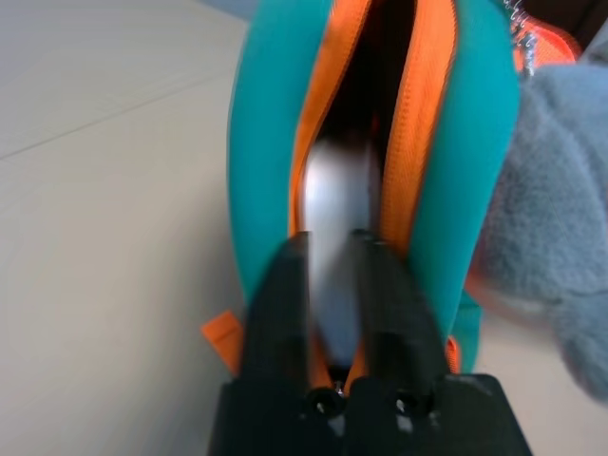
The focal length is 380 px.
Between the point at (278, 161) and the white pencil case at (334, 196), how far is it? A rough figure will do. It comes to 2 cm.
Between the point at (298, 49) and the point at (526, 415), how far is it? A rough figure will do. It comes to 30 cm.
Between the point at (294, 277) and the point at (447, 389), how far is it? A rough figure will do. It comes to 5 cm.
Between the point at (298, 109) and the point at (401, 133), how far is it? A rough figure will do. It comes to 4 cm.
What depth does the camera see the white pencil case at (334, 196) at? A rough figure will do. It's about 13 cm away.
